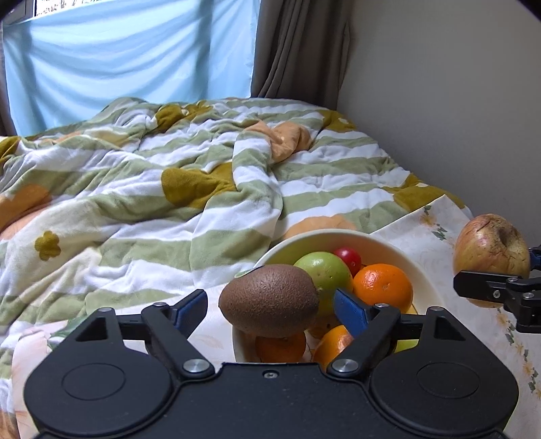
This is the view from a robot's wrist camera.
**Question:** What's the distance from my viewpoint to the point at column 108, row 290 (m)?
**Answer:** around 0.362 meters

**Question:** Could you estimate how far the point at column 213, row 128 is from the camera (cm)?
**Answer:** around 74.3 centimeters

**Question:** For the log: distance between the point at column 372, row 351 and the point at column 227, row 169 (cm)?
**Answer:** around 60.0 centimeters

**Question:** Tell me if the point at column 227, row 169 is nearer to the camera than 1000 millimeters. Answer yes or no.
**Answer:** yes

